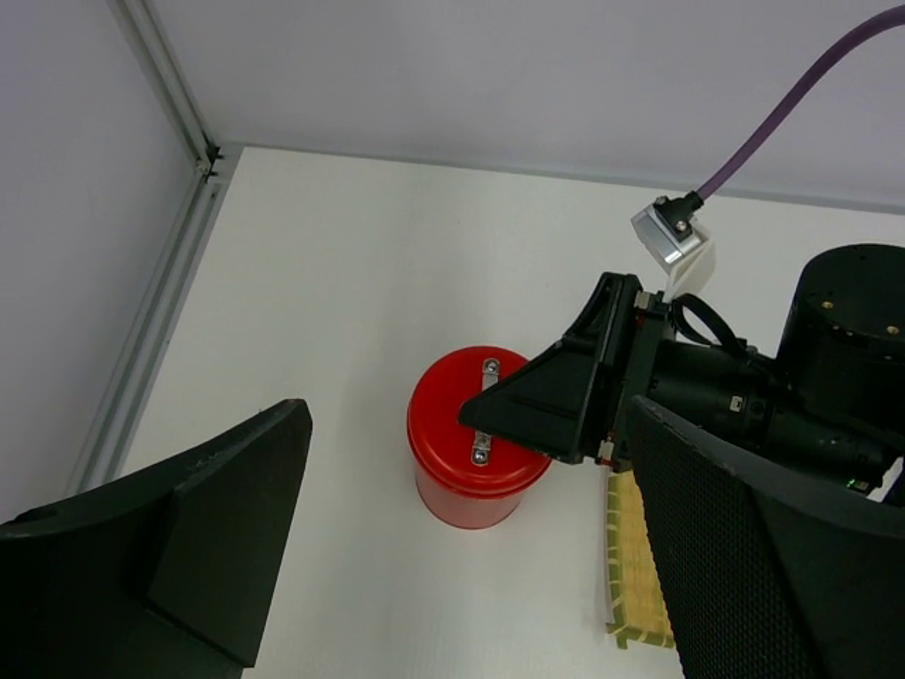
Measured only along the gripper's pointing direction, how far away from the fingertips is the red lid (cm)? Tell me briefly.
10.6 centimeters more.
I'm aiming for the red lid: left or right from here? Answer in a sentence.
That's left.
